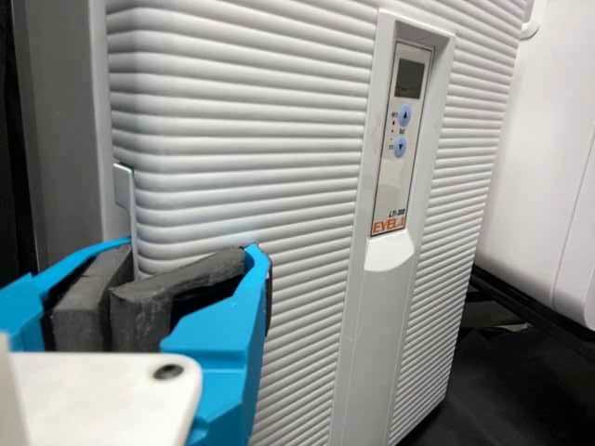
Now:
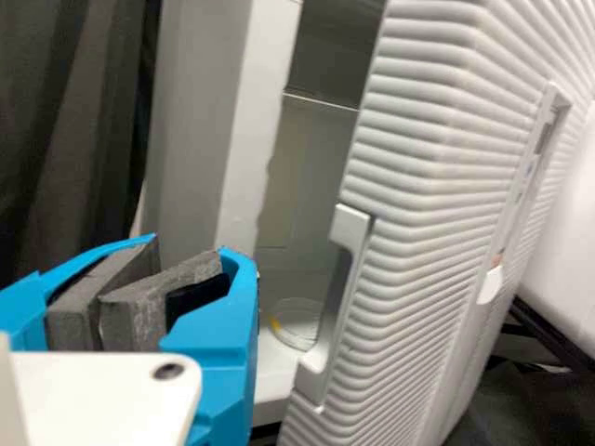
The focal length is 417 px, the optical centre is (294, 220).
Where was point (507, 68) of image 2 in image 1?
out of view
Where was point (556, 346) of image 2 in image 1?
[526, 310]
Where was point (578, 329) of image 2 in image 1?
[550, 289]
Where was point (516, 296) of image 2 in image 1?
[473, 265]
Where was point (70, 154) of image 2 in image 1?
out of view
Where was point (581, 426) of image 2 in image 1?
[558, 382]
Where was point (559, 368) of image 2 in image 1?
[521, 325]
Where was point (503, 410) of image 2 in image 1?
[481, 386]
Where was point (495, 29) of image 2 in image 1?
out of view
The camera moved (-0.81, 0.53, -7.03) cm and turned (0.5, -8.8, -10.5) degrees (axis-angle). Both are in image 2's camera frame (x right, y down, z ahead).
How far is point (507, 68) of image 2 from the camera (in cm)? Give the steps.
Same point in image 1: out of view, so can't triangulate
Depth ≈ 18.6 cm
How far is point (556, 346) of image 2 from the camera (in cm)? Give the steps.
Same point in image 1: (526, 310)
Lens distortion: small
Without the rotation = (526, 310) rotated by (-0.5, 8.8, 10.5) degrees = (595, 375)
Disparity in x = 595 - 556 = 39 px
Pixels from centre = 595 - 294 = 301 px
Depth = (focal length · move right - pixels from centre · move ahead) / disparity = (417 · (-0.81) - 301 · (-7.03)) / 39 = (-337.77 - (-2116.03)) / 39 = 1778.26 / 39 = 45.6 cm
